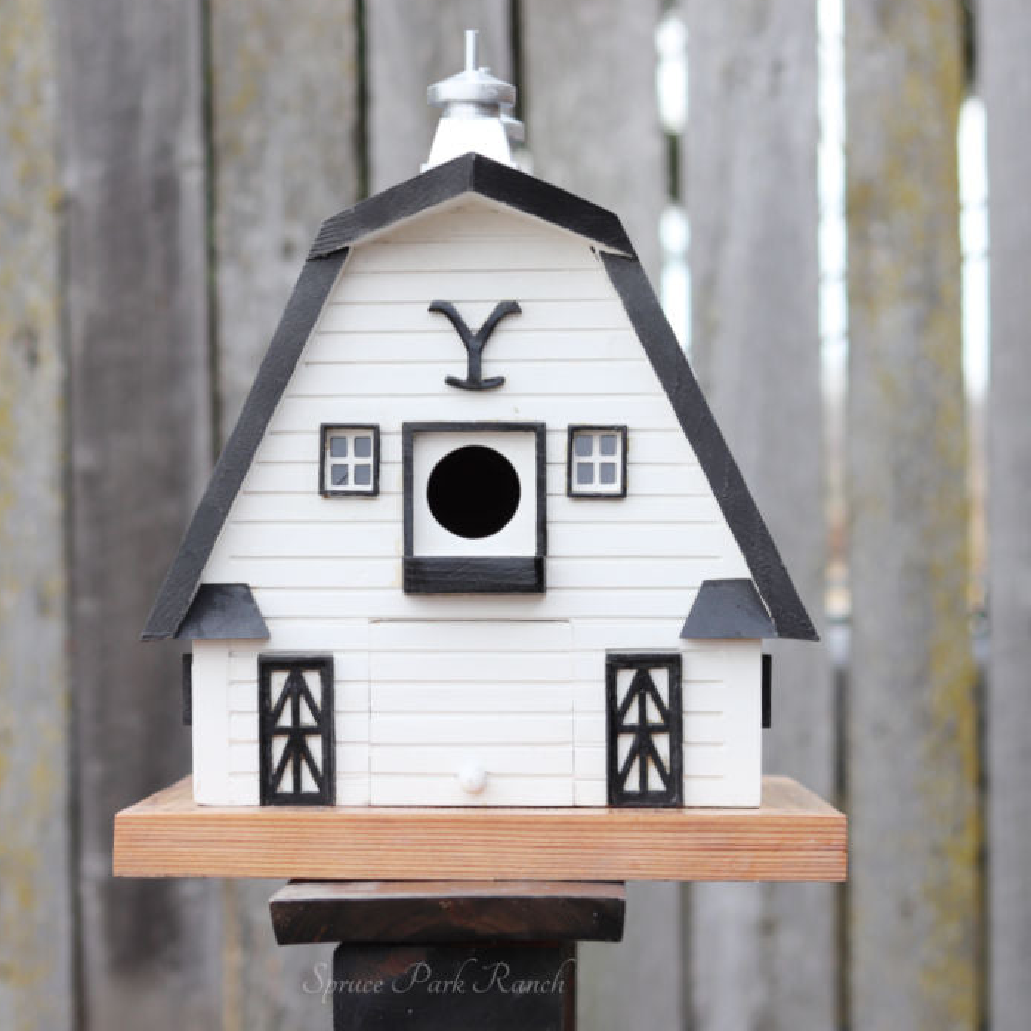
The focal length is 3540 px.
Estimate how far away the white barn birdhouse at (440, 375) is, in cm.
157.0
